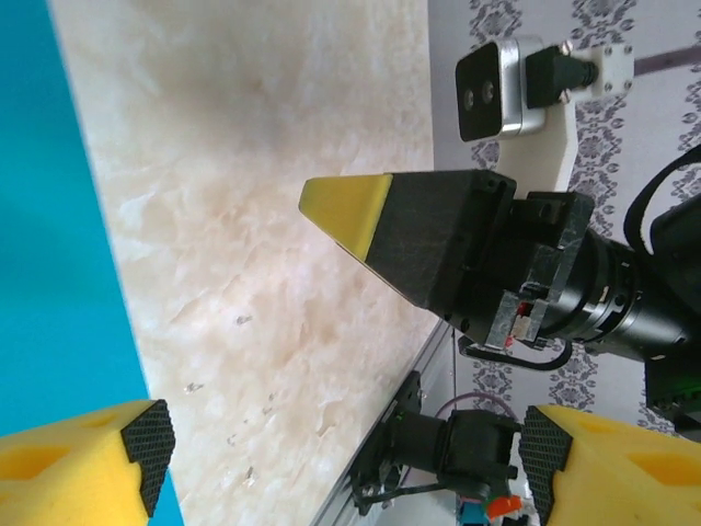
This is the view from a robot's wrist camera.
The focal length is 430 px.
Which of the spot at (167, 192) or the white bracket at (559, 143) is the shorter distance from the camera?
the white bracket at (559, 143)
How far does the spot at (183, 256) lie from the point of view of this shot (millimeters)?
237 mm
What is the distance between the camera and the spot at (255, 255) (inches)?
11.5 in
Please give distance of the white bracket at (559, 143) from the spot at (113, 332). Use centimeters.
21.9 cm
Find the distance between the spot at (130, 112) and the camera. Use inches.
8.0 in
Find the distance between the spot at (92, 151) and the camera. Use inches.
7.4 in
